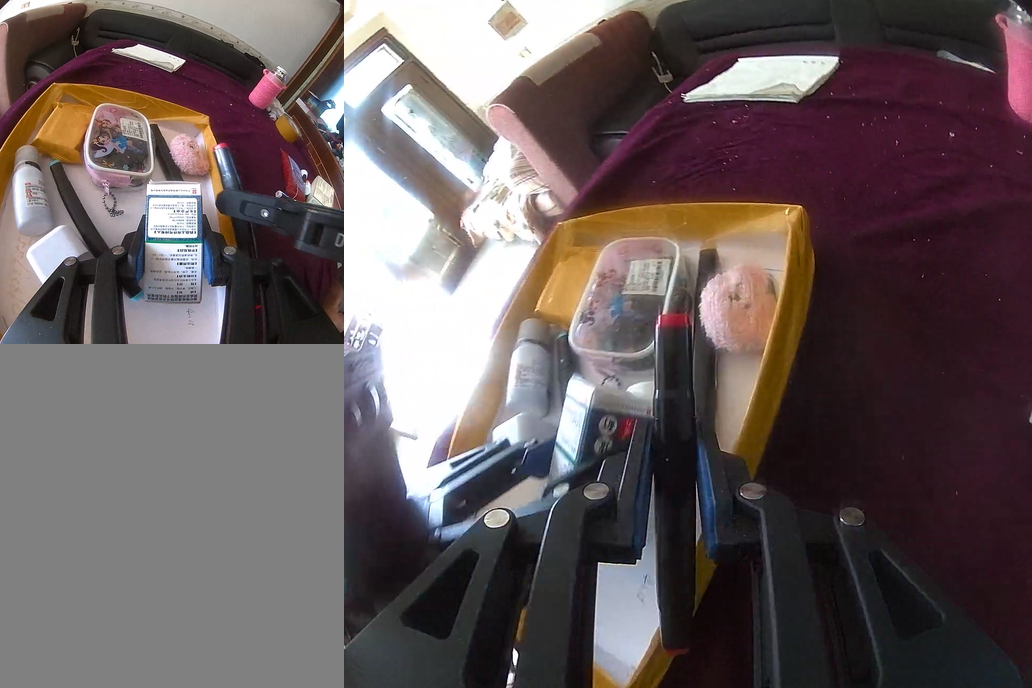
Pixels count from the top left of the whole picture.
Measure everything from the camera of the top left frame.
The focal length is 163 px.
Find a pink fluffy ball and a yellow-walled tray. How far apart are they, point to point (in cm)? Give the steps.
Pink fluffy ball: pixel (189, 159), depth ~ 17.6 cm
Yellow-walled tray: pixel (129, 96), depth ~ 17.9 cm
Difference in the image plane ~ 10.8 cm
Depth difference = 17.9 - 17.6 = 0.3 cm
Straight-line distance = sqrt(difference in the image plane**2 + depth difference**2) = sqrt(10.8**2 + 0.3**2) = 10.8 cm
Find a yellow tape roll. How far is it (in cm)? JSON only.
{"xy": [287, 128], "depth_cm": 42.8}
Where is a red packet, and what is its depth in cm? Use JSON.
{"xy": [290, 171], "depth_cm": 29.4}
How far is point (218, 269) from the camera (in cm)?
6.7
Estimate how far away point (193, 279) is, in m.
0.079
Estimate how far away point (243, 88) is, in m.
0.527
